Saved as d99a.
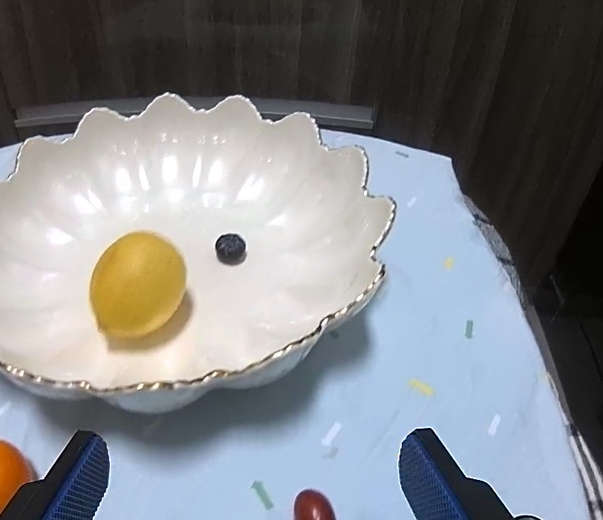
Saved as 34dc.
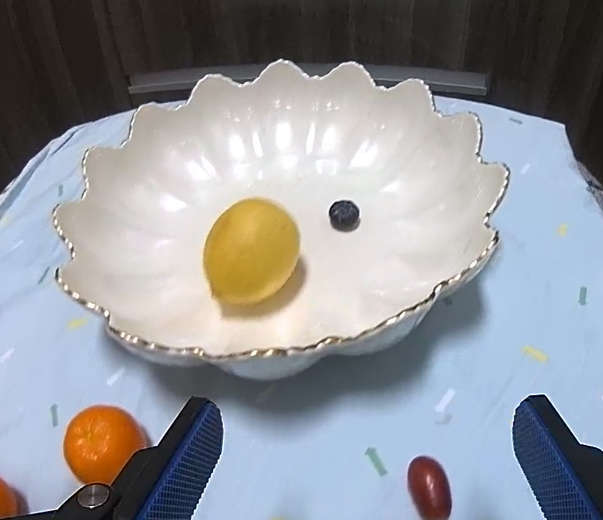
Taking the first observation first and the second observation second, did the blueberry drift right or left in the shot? right
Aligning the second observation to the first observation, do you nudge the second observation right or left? left
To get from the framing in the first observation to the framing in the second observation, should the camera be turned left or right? left
